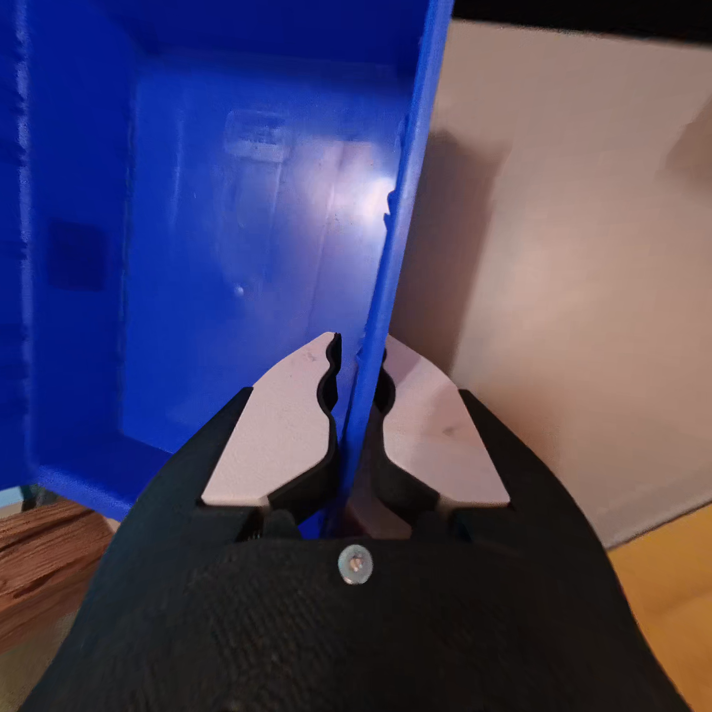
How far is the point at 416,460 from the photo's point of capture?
0.072 metres

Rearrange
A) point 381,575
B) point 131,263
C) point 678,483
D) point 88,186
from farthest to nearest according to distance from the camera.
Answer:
1. point 131,263
2. point 88,186
3. point 678,483
4. point 381,575

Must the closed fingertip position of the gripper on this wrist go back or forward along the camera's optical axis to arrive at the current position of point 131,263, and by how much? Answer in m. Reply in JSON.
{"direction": "forward", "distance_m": 0.063}

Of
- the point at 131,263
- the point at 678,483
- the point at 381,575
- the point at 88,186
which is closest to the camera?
the point at 381,575

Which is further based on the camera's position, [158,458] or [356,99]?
[158,458]

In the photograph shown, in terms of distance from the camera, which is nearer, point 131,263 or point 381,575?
point 381,575

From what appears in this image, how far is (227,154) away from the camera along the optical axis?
17.8 cm

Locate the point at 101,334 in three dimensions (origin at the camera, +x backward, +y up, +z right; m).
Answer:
(-0.206, 0.015, -0.176)

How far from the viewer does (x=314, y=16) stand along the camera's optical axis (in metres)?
0.138

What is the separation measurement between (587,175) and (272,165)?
0.168m

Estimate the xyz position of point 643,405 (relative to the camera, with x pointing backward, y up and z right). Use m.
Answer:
(-0.145, -0.024, 0.140)

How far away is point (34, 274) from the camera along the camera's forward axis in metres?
0.168

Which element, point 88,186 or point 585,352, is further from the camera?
point 88,186

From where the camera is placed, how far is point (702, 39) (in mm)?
133

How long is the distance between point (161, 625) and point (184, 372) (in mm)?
191

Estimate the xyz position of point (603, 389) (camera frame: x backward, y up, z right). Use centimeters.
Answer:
(-15.2, -1.7, 12.6)

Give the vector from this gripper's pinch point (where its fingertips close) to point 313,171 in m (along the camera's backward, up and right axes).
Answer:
(-0.023, 0.095, -0.024)

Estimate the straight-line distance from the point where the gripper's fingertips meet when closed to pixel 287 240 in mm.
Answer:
80

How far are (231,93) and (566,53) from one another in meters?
0.180

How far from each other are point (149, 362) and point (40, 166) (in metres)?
0.121

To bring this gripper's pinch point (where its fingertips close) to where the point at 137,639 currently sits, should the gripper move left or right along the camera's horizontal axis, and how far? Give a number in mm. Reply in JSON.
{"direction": "left", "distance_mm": 31}

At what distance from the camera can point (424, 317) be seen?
192 millimetres

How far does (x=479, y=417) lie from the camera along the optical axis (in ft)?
0.276

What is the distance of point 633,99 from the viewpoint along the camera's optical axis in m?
0.142

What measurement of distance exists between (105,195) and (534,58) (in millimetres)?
261

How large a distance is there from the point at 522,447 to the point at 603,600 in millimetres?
32

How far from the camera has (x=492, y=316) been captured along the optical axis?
0.174 metres
